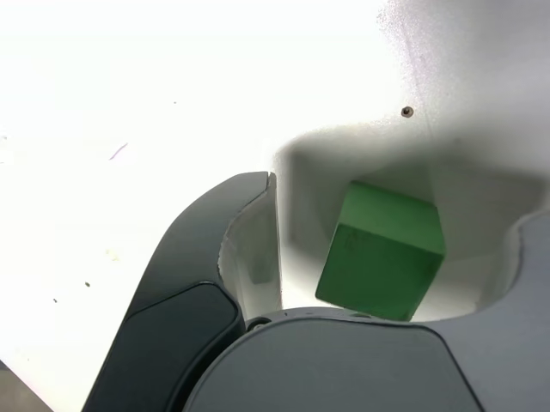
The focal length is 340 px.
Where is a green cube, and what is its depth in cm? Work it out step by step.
Location: (382, 252)
Opposite edges: (333, 238), (436, 270)
Apparent span = sqrt((436 - 333)^2 + (270 - 238)^2) = 108 px
Actual span: about 3.9 cm
Depth = focal length * actual span / apparent span = 340 * 3.9 / 108 = 12.3 cm
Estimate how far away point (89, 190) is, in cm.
21.7
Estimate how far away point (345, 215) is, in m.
0.130
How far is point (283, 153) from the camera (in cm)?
16.1
